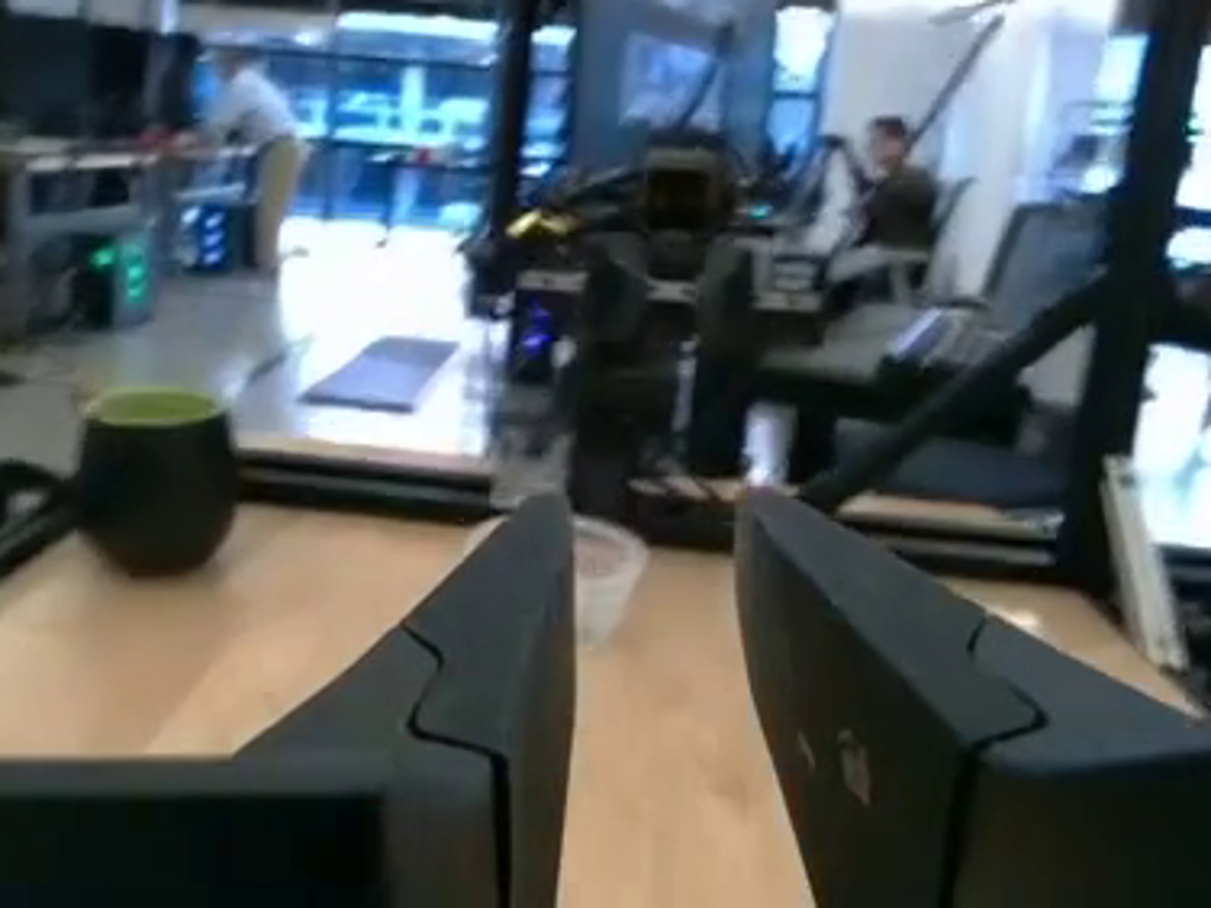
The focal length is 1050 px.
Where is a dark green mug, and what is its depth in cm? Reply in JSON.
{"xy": [149, 494], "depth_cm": 62.7}
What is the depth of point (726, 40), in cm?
155.1
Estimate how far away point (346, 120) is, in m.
5.323
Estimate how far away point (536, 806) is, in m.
0.072
